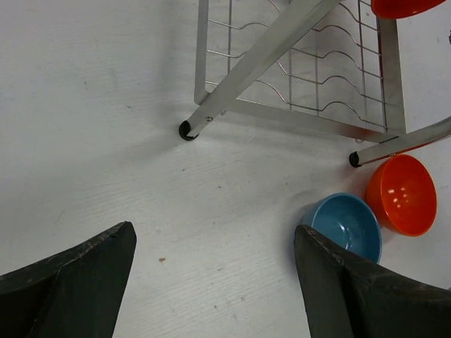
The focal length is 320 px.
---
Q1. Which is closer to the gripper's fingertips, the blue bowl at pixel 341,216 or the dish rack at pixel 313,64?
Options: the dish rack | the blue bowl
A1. the blue bowl

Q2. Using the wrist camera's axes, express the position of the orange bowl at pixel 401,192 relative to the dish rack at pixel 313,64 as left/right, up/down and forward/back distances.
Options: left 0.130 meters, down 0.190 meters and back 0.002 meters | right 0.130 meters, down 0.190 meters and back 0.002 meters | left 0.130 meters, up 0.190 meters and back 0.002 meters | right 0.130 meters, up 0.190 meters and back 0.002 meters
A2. right 0.130 meters, down 0.190 meters and back 0.002 meters

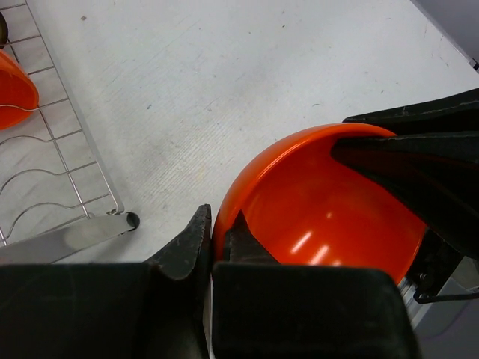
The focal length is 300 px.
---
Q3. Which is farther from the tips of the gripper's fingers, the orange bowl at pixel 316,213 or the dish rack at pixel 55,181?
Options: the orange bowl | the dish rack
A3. the dish rack

